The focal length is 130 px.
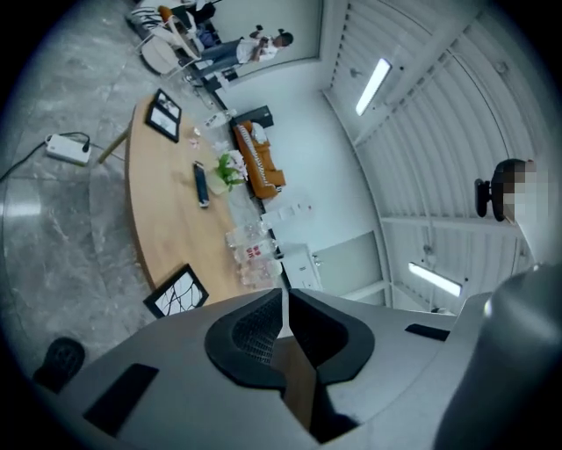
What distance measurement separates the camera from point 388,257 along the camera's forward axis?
294.8cm

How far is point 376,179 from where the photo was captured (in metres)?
2.84

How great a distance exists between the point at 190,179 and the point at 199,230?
200 mm

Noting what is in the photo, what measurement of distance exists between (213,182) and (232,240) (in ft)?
0.87

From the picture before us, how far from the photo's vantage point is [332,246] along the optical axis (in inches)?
129.62

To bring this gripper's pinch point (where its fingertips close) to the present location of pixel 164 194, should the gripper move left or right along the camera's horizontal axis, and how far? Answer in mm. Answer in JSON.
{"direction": "left", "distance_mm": 350}

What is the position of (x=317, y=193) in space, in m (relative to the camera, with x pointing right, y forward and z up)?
(0.766, 3.142, 0.720)

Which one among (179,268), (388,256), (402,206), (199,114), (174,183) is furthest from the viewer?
(388,256)

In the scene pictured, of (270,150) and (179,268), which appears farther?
(270,150)

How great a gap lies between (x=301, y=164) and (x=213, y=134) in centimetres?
206.6

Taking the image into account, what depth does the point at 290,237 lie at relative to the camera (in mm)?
3252

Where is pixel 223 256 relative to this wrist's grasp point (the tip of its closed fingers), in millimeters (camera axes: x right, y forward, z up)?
(-257, 380, -78)

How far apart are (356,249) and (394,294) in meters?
1.98

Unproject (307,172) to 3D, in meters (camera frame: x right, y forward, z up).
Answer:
(0.535, 3.118, 1.246)

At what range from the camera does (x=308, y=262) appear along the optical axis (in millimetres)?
2752

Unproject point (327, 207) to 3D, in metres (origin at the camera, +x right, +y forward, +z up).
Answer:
(1.006, 3.154, 0.378)

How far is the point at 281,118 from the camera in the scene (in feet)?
9.95

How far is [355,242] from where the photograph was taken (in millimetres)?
3251

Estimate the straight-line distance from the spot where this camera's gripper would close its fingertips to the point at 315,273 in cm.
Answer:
292.8

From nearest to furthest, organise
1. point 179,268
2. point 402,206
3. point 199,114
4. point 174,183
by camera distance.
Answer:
point 179,268 < point 174,183 < point 199,114 < point 402,206

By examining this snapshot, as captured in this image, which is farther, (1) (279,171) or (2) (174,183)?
(1) (279,171)

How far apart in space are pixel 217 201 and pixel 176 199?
246mm

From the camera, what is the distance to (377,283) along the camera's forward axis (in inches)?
128.38

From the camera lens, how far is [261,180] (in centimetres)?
258.1

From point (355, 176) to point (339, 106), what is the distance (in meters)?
2.01

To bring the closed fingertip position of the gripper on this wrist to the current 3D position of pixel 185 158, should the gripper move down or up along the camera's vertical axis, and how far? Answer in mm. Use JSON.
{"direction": "up", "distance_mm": 307}

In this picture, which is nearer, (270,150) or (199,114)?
(199,114)
